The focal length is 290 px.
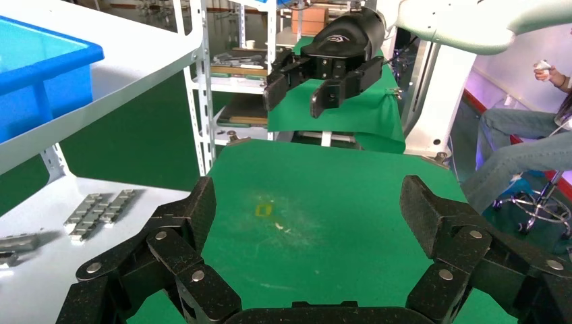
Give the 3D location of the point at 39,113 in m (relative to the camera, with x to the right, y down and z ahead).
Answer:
(-0.232, -0.049, 0.273)

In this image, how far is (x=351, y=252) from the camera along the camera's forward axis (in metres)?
0.524

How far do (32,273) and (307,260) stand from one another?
21.57 inches

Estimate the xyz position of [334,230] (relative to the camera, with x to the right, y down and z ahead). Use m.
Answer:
(0.093, 0.125, 0.568)

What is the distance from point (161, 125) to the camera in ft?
8.814

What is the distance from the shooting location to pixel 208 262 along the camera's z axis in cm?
48.7

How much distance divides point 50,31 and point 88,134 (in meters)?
2.610

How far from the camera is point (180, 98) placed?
326.2 cm

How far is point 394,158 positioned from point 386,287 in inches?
16.77

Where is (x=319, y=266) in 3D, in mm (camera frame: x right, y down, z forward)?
(55, 170, 495)

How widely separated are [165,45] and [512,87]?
11.766 feet

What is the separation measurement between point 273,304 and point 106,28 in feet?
1.808

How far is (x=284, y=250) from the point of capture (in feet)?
1.697

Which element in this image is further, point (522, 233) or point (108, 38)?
point (522, 233)

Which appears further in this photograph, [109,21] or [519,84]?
[519,84]

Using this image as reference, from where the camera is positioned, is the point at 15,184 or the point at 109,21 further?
the point at 15,184

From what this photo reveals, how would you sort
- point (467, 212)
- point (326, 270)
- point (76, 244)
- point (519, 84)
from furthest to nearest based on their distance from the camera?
point (519, 84), point (76, 244), point (326, 270), point (467, 212)

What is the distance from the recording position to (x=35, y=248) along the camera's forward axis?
627mm

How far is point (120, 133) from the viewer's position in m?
2.534

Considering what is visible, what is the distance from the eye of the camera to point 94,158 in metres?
2.204

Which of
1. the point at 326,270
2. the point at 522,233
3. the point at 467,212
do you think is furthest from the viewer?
the point at 522,233

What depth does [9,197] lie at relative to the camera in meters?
1.826

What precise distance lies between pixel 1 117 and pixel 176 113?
2.849 m
